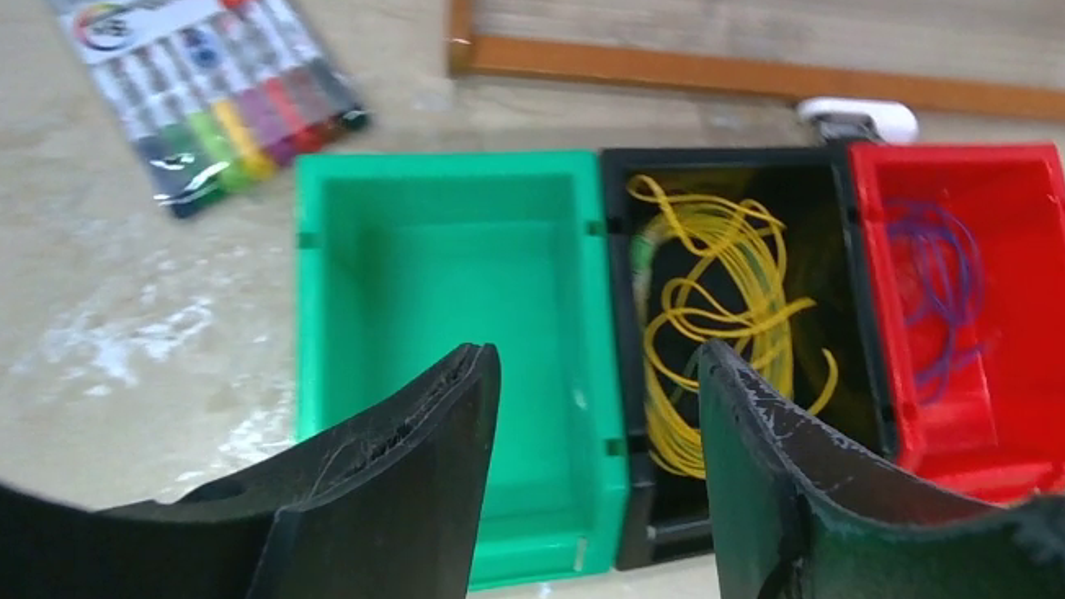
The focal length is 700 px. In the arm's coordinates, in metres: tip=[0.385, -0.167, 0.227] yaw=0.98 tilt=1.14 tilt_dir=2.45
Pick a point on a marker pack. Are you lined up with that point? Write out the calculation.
Marker pack: at (200, 56)
Going straight down, the gripper lands at: (525, 413)
Gap right in the picture ≈ -0.168 m
Gap up in the picture ≈ 0.166 m
Picture right, in the arm's axes = (cos(yaw), sin(yaw)) = (cos(0.98), sin(0.98)) = (0.557, 0.830)
Picture up, in the arm's axes = (-sin(yaw), cos(yaw)) = (-0.830, 0.557)
Move = gap right × picture right + gap up × picture up = -0.168 × (0.557, 0.830) + 0.166 × (-0.830, 0.557) = (-0.231, -0.047) m
Target = tip + move = (0.385, -0.167) + (-0.231, -0.047) = (0.154, -0.214) m
Distance to move = √((-0.231)² + (-0.047)²) = 0.236 m
Lined up (within 0.02 m)? 0.236 ≥ 0.02, so no
